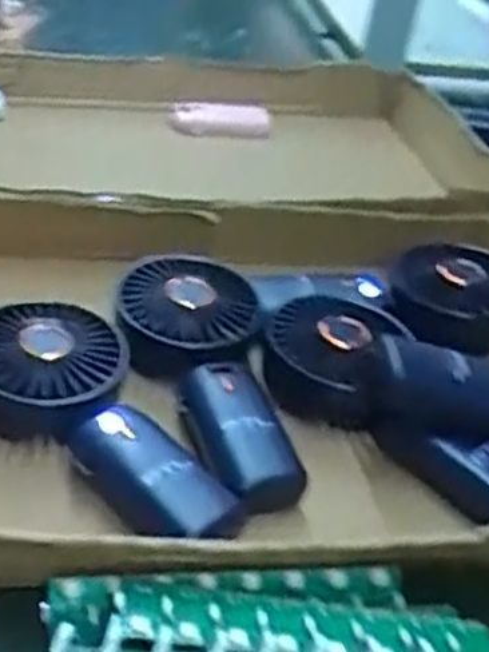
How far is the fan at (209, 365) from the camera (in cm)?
52.2
